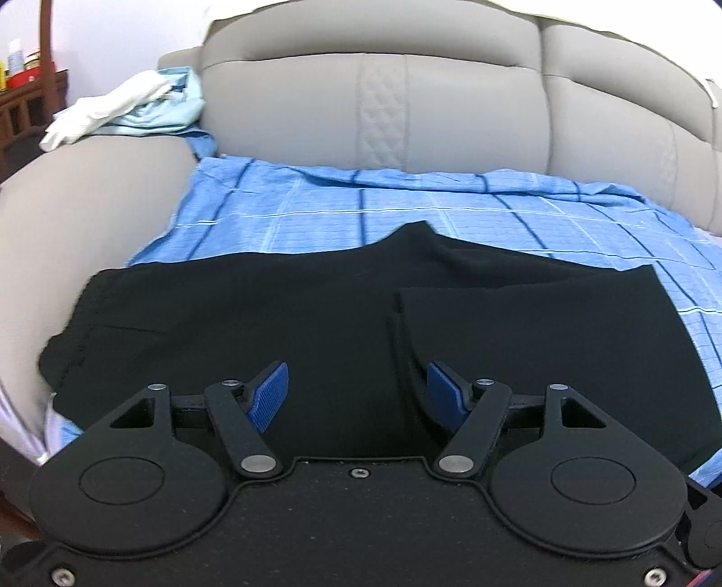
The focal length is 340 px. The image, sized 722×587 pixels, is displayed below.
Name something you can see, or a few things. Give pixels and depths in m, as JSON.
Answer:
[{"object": "black pants", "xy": [280, 316], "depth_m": 0.267}, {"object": "blue checked sheet", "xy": [406, 212], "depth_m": 0.433}, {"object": "grey padded headboard", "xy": [388, 103], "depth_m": 0.523}]

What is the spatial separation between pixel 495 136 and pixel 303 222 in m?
0.389

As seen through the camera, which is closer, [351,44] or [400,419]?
[400,419]

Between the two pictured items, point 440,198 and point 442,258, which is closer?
point 442,258

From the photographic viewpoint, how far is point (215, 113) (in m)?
0.558

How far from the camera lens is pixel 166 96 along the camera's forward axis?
0.530 meters

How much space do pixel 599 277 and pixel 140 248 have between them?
0.539 m

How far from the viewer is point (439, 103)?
1.701 ft

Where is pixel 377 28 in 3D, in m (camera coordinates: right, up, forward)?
(0.036, 0.466, 0.487)

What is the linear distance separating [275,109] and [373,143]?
0.192m

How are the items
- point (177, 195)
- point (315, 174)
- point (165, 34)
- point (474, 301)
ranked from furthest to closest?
point (165, 34), point (315, 174), point (177, 195), point (474, 301)

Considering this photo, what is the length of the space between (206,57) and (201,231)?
43.1 centimetres

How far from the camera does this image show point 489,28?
0.472 m

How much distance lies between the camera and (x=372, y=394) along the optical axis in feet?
0.722

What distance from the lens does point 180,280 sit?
280mm

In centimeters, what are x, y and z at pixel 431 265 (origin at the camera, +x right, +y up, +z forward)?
(6.7, 1.7, 30.5)

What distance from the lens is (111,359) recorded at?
0.728ft

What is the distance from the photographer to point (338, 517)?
46mm
